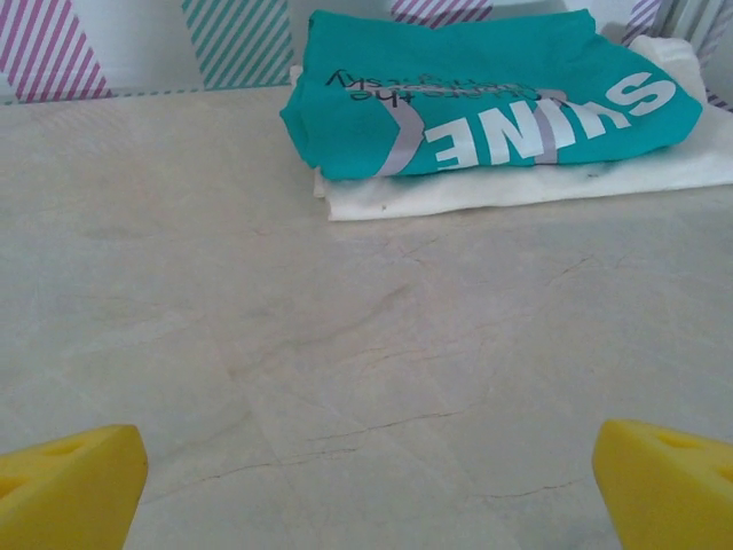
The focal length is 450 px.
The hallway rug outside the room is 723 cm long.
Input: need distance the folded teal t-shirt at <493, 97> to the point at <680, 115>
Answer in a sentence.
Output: The direct distance between the folded teal t-shirt at <493, 97> and the point at <680, 115> works out to 10.3 centimetres.
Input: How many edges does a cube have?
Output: A cube has 12 edges.
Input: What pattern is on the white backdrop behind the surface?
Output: Diagonal stripes in colored patches
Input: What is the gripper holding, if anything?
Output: Nothing, it is empty
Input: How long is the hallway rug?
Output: The hallway rug is 723 cm long.
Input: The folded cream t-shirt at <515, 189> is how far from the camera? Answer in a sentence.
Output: Judging by eye, the folded cream t-shirt at <515, 189> is 26.0 centimetres from the camera.
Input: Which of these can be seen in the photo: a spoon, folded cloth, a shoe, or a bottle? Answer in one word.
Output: Cloth
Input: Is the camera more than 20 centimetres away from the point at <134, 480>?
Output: No
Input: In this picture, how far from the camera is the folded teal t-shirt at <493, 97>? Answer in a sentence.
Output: Judging by eye, the folded teal t-shirt at <493, 97> is 24.9 centimetres from the camera.
